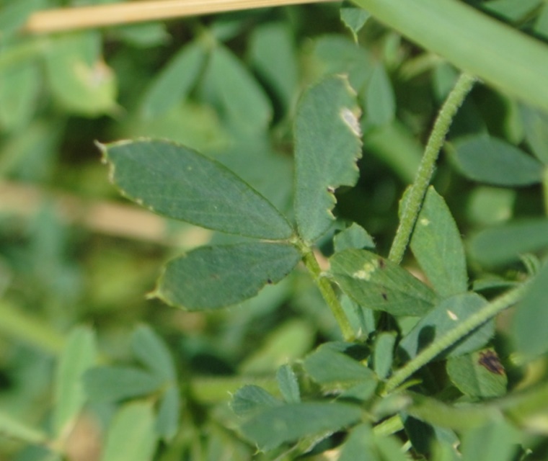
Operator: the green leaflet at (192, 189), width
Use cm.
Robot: It's about 0.8 cm across.
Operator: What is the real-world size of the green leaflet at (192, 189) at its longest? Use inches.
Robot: I'd put the green leaflet at (192, 189) at 0.9 in.
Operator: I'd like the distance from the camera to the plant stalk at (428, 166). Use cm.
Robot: Its depth is about 13.3 cm.
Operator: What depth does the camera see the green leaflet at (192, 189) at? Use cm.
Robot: That's 13.2 cm.
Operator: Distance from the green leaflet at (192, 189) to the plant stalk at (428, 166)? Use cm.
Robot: I'd say 2.7 cm.
